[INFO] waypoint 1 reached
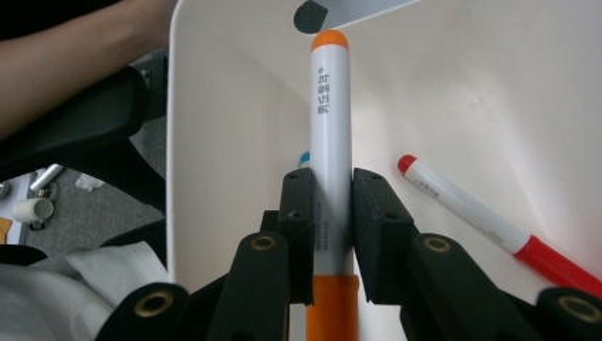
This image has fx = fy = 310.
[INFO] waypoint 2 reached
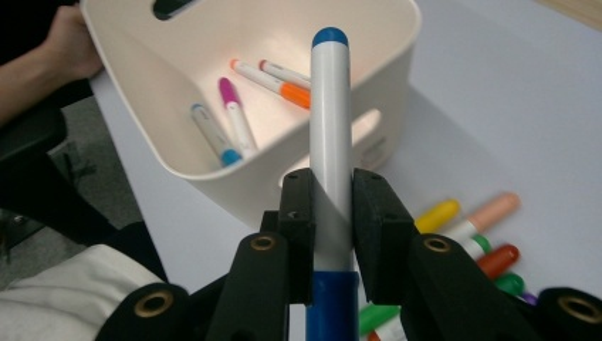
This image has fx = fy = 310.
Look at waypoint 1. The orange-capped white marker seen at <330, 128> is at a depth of eleven centimetres.
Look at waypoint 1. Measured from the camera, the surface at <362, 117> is twenty-five centimetres away.
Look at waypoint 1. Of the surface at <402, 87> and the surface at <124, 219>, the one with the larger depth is the surface at <124, 219>.
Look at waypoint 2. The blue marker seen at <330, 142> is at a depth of eleven centimetres.
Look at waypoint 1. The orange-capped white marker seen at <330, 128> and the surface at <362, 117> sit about fourteen centimetres from each other.
